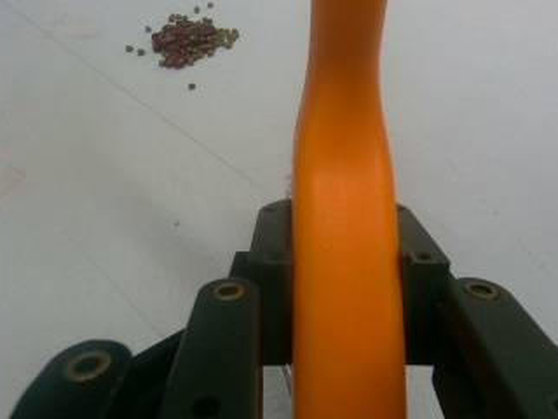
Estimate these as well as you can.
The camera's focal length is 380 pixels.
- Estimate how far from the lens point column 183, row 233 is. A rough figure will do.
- It's roughly 21 centimetres from the lens.
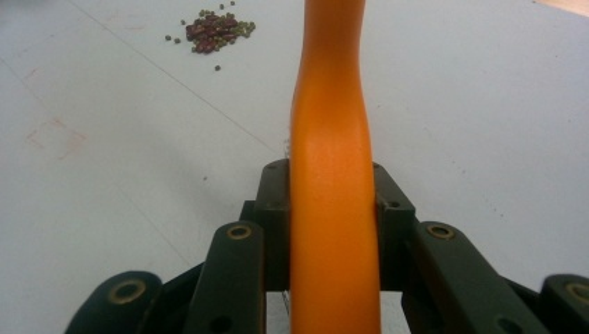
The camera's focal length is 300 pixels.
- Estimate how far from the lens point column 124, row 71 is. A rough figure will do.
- It's roughly 27 centimetres from the lens.
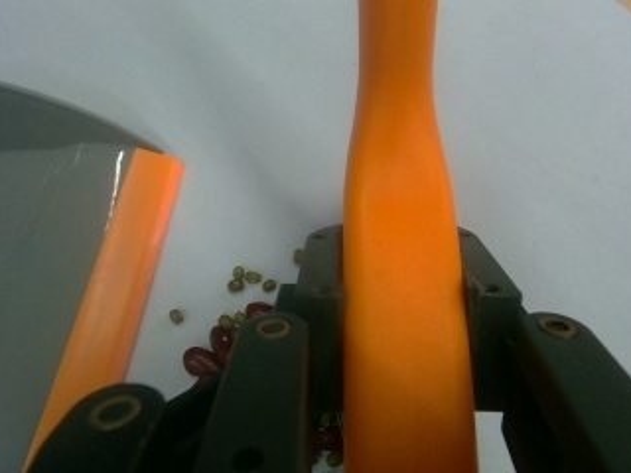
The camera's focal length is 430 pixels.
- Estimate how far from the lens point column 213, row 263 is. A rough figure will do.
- It's roughly 15 centimetres from the lens.
